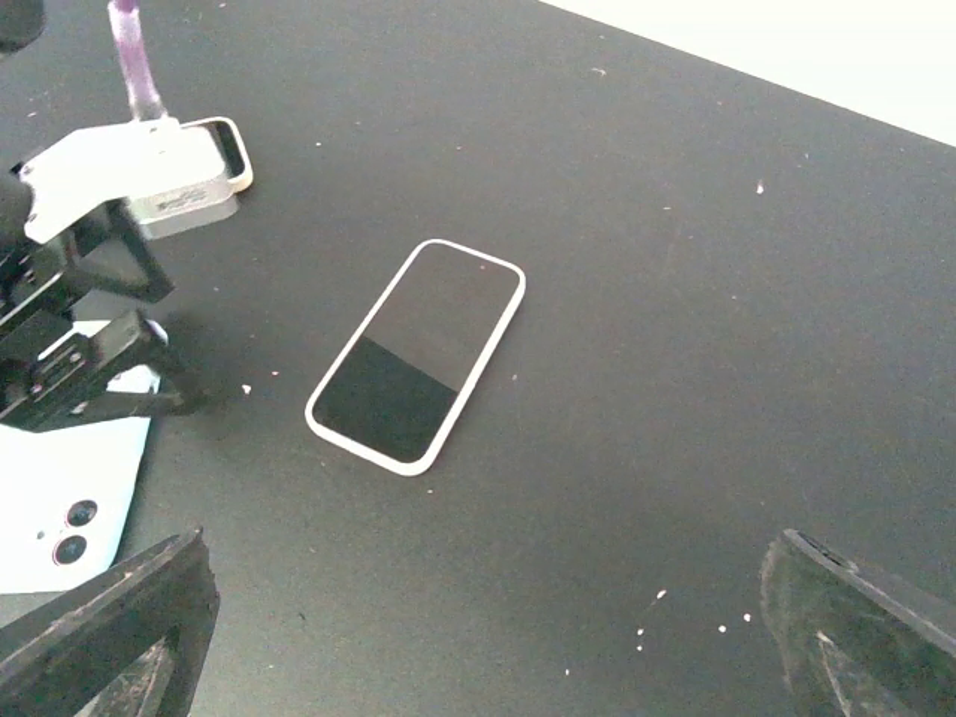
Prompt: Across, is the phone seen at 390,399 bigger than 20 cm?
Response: no

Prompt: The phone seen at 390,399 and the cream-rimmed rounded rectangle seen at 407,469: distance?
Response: 4.2 cm

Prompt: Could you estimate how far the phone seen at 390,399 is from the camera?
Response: 32.0 cm

